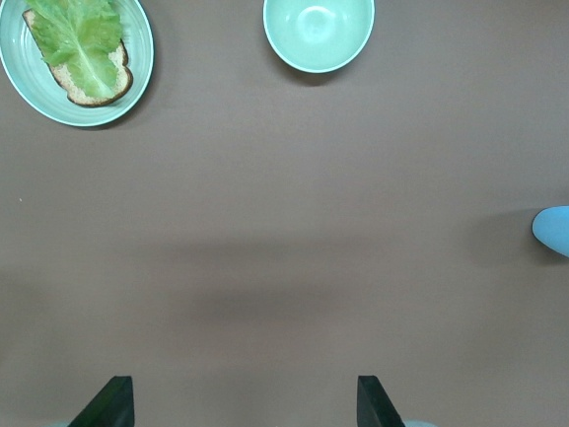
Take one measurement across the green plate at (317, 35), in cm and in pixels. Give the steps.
Real size ≈ 12.9 cm
Edges: (267, 36), (369, 36)
Apparent size = 369 − 267 = 102 px
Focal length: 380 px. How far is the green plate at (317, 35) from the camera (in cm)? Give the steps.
Distance from the camera = focal length × real size ÷ apparent size = 380 × 12.9 ÷ 102 = 48.1 cm
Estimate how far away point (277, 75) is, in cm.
52.6
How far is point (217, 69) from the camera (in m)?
0.52
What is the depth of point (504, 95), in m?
0.53
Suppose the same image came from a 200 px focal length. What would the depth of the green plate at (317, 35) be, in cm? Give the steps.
Distance from the camera = focal length × real size ÷ apparent size = 200 × 12.9 ÷ 102 = 25.3 cm
